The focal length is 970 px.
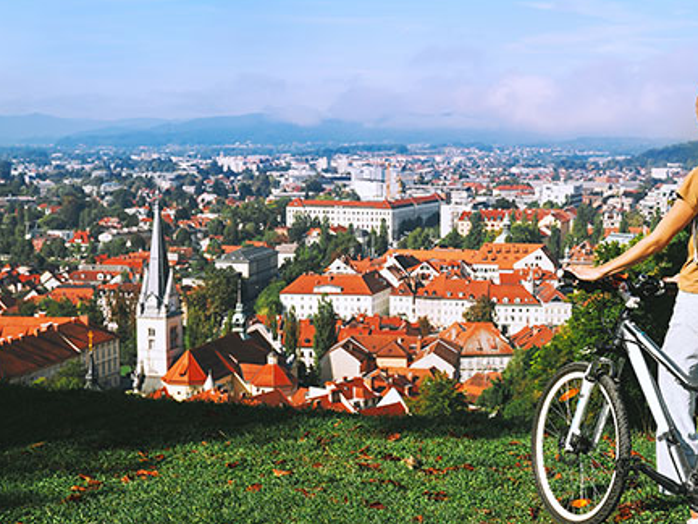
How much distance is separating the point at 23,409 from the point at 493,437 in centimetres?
362

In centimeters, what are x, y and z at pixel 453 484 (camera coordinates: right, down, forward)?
(58, 123, 535)

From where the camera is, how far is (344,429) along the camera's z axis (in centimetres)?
715

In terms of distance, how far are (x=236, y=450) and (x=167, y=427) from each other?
3.18ft

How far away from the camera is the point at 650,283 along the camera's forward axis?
4.26m

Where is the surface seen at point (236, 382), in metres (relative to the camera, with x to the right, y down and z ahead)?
(-4.68, 5.06, 41.53)

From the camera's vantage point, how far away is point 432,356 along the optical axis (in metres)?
53.9

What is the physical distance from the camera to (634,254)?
405cm

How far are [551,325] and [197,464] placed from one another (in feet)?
229

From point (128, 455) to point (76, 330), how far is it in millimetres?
51390

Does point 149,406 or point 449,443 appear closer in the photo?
point 449,443

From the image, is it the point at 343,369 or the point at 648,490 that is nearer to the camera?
the point at 648,490

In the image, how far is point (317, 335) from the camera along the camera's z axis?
60.3 meters

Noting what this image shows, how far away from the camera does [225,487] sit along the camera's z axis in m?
5.37

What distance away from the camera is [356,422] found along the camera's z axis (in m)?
7.42

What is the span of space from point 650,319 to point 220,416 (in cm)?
927

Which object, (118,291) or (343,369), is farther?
(118,291)

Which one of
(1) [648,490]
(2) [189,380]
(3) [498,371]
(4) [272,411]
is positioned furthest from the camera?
(3) [498,371]

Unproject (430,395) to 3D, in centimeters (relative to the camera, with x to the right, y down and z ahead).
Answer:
(262, 425, 3088)

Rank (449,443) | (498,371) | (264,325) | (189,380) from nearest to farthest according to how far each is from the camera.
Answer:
(449,443)
(189,380)
(498,371)
(264,325)

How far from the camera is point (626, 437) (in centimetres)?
430

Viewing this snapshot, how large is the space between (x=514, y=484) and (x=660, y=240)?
1957 millimetres

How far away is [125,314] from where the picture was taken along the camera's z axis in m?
71.6
